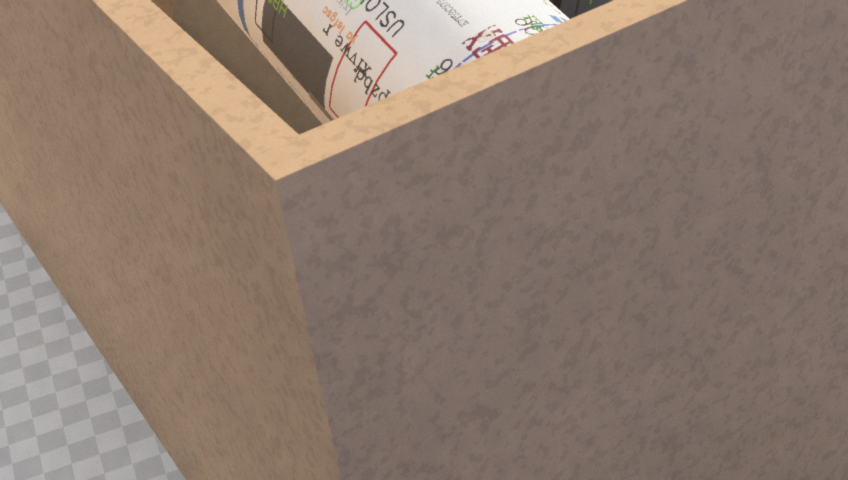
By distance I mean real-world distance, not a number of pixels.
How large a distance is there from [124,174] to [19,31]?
0.195 ft

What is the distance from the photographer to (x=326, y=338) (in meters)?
0.199

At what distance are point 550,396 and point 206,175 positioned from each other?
0.240 feet

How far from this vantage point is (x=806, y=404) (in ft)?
0.940

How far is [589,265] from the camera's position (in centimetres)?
22.4

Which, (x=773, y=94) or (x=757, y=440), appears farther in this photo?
(x=757, y=440)

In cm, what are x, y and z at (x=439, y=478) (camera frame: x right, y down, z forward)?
(0.3, 4.1, 23.0)

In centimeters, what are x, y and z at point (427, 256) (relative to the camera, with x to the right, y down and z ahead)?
(0.1, 0.3, 20.2)

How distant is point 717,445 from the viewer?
275 millimetres

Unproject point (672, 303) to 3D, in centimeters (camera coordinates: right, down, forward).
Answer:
(4.5, 1.2, 24.2)

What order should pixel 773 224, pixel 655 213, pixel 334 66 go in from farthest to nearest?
pixel 334 66
pixel 773 224
pixel 655 213

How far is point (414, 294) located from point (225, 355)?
6.3 cm

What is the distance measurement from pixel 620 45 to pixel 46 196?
0.222 metres

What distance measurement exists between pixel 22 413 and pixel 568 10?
0.724 ft

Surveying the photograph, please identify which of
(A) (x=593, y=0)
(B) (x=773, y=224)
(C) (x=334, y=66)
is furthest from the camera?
(A) (x=593, y=0)

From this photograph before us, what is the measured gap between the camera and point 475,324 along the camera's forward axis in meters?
0.216

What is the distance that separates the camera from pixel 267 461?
0.262m

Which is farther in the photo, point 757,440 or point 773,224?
point 757,440

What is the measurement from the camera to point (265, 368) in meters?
0.230

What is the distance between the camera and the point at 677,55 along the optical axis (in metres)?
0.210

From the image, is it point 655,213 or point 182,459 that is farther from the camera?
point 182,459

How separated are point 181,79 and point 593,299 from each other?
0.079 m

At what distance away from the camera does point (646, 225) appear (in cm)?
22.7
